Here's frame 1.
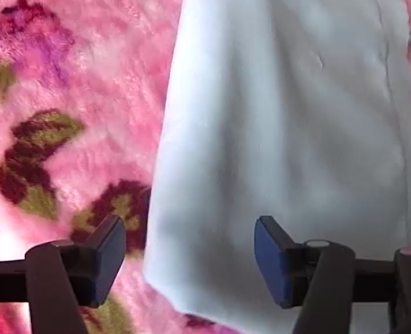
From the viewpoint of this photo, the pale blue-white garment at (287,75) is 11.3 in away.
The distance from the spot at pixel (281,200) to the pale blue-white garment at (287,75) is 3.5 in.
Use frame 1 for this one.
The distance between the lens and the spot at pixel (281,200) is 10.2 in.
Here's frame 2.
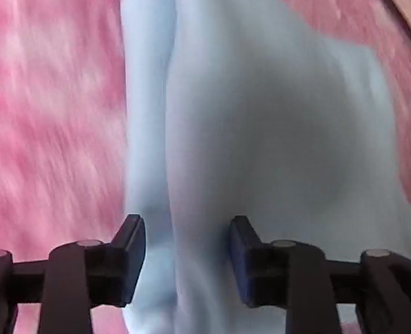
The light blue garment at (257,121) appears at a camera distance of 8.0 in.
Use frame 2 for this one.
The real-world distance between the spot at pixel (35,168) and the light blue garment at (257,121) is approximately 4.1 in.
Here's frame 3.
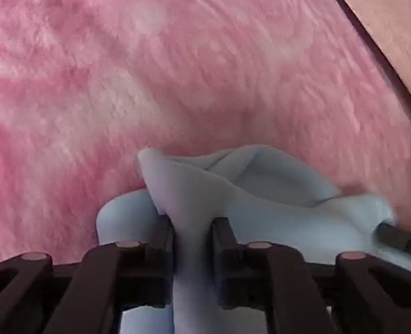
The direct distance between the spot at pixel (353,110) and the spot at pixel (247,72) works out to 6.6 in.
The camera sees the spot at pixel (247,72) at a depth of 11.8 in.
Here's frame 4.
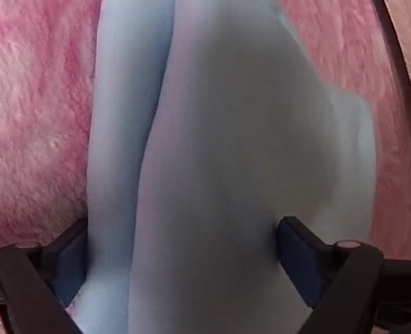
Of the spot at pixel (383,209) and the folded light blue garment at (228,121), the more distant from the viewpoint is the spot at pixel (383,209).
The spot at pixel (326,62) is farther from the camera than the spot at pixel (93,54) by 8.4 in.
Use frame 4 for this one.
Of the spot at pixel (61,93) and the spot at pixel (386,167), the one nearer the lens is the spot at pixel (61,93).
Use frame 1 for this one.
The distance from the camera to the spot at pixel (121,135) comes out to 9.5 in.
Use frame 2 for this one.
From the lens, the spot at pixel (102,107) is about 8.2 in away.
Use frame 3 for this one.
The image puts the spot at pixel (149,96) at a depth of 8.7 in.
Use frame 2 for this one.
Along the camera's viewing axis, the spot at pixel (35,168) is 7.0 in out.
